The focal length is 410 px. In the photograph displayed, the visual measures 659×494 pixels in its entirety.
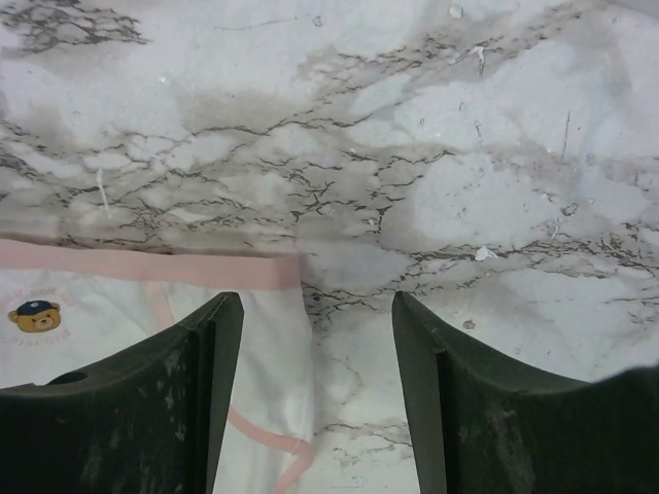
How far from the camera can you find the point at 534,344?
0.669 ft

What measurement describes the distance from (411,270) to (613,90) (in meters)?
0.118

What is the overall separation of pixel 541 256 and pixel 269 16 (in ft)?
0.553

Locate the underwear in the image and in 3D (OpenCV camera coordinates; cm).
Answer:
(270, 340), at (-3.3, 4.8, 21.6)

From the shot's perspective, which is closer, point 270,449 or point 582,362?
point 582,362

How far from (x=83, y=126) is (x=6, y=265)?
0.092 meters

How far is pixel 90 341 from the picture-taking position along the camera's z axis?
0.742ft

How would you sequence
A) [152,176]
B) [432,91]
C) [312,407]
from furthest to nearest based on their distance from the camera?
[312,407], [152,176], [432,91]

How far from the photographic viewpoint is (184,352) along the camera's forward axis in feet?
0.299

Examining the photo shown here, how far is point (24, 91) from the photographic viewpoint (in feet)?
0.645

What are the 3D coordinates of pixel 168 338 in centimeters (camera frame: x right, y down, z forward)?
(-4.0, 2.1, 9.8)

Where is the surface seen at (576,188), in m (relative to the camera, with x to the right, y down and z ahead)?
(0.112, -0.028, 0.185)

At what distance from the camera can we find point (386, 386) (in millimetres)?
217

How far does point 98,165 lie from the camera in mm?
202

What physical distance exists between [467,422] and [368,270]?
138 millimetres

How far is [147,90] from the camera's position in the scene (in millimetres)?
191

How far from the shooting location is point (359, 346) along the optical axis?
0.213 metres

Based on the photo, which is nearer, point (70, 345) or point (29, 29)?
point (29, 29)
